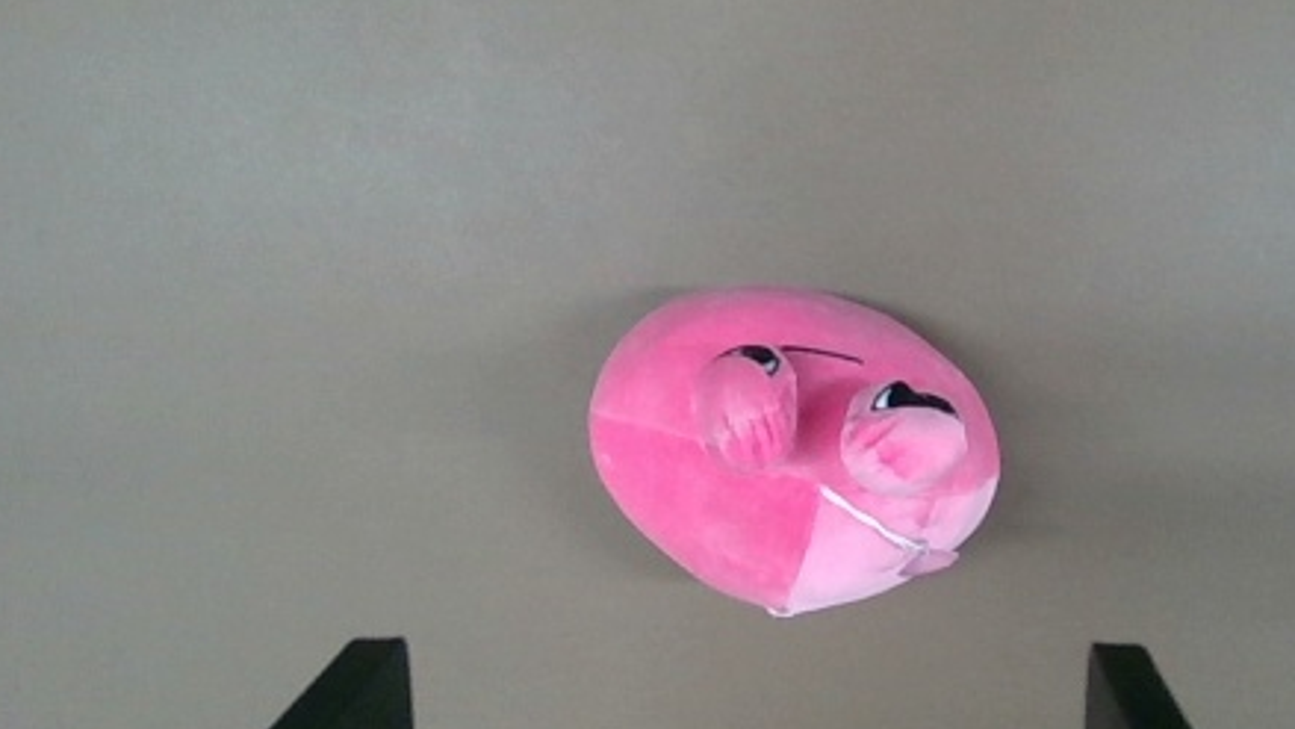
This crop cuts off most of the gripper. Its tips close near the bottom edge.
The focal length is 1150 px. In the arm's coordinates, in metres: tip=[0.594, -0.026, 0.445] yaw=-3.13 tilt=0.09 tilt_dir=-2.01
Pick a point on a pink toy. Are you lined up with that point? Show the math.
Pink toy: at (789, 441)
Where the gripper would land: (766, 440)
Error right in the image ≈ 0.009 m
Error up in the image ≈ -0.002 m
Image right, in the arm's axes = (cos(yaw), sin(yaw)) = (cos(-3.13), sin(-3.13)) = (-1.000, -0.012)
Image up, in the arm's axes = (-sin(yaw), cos(yaw)) = (0.012, -1.000)
Move = error right × image right + error up × image up = 0.009 × (-1.000, -0.012) + (-0.002) × (0.012, -1.000) = (-0.009, 0.002) m
New position = tip + move = (0.594, -0.026) + (-0.009, 0.002) = (0.585, -0.024) m
Distance to move = √((-0.009)² + 0.002²) = 0.009 m
Lined up (within 0.02 m)? 0.009 < 0.02, so yes
